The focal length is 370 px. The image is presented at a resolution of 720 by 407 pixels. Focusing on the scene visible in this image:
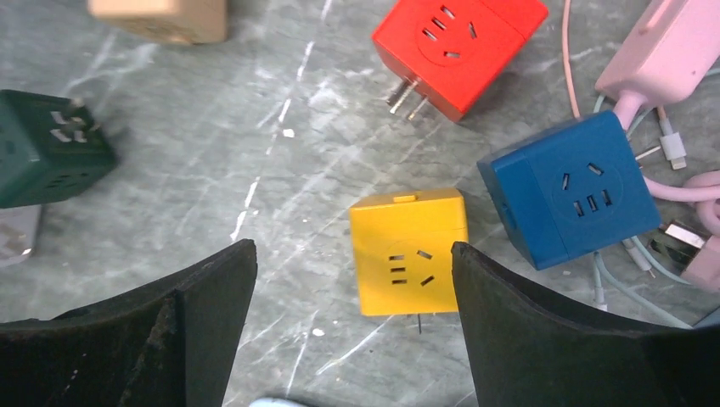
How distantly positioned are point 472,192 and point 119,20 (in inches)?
9.11

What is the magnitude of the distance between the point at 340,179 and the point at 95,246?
20.7 cm

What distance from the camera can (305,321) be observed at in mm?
266

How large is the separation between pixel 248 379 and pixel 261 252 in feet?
0.335

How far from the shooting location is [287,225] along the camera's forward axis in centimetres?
25.8

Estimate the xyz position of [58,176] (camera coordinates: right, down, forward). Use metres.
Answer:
(-0.194, -0.016, 0.229)

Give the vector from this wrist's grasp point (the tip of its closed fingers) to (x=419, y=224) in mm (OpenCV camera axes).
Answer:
(32, -8, 30)

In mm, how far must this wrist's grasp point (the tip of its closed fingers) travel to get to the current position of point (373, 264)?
41

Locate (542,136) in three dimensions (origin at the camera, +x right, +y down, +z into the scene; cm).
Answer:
(8.5, -3.1, 17.6)

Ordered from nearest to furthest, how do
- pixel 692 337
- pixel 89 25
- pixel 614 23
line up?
pixel 692 337, pixel 614 23, pixel 89 25

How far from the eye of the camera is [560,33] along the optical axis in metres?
0.215

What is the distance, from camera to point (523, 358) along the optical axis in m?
0.080

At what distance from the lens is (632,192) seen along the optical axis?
0.165m

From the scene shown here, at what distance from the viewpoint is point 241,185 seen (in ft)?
0.854

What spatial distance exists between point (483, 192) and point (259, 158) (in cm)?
15.2

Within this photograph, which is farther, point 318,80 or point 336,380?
point 336,380

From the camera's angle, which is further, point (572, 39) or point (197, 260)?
point (197, 260)

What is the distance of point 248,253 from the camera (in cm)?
13.8

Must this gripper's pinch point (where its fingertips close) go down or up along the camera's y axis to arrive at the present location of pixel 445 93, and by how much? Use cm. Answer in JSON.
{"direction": "up", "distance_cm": 7.0}

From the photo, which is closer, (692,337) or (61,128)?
(692,337)

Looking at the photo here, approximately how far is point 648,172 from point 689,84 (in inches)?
2.64

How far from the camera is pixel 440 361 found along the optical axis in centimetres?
25.3

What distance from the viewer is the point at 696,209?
7.68 inches

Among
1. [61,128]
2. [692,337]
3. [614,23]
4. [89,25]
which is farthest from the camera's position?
[89,25]

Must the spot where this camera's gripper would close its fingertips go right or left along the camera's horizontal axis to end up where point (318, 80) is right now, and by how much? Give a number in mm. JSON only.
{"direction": "left", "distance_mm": 26}

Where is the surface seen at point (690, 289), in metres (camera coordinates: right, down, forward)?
(0.197, 0.053, 0.221)

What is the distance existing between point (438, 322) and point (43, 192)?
0.902 ft
